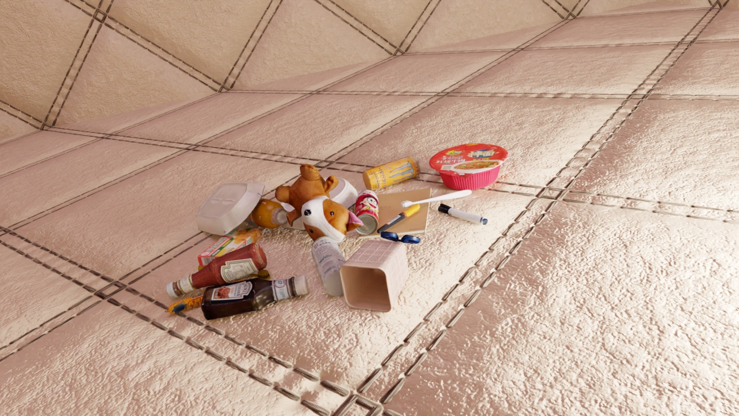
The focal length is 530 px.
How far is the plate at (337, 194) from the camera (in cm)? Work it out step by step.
Opposite edges: (281, 225), (357, 194)
Real size across the view ≈ 20.2 cm
Size in pixels = √((357 - 281)² + (225 - 194)²) = 82 px
Depth = focal length · real size / size in pixels = 530 · 20.2 / 82 = 130.6 cm
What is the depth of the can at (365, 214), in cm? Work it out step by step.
Opposite edges: (366, 190), (366, 235)
Real size across the view ≈ 10.3 cm
Size in pixels = 235 - 190 = 45 px
Depth = focal length · real size / size in pixels = 530 · 10.3 / 45 = 121.3 cm
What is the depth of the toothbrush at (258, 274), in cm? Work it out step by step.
Opposite edges: (198, 266), (270, 275)
Real size across the view ≈ 15.4 cm
Size in pixels = √((270 - 198)² + (275 - 266)²) = 73 px
Depth = focal length · real size / size in pixels = 530 · 15.4 / 73 = 111.8 cm
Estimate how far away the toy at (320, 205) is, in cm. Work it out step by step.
Opposite edges: (300, 165), (342, 241)
Real size across the view ≈ 18.7 cm
Size in pixels = √((342 - 300)² + (241 - 165)²) = 87 px
Depth = focal length · real size / size in pixels = 530 · 18.7 / 87 = 113.9 cm
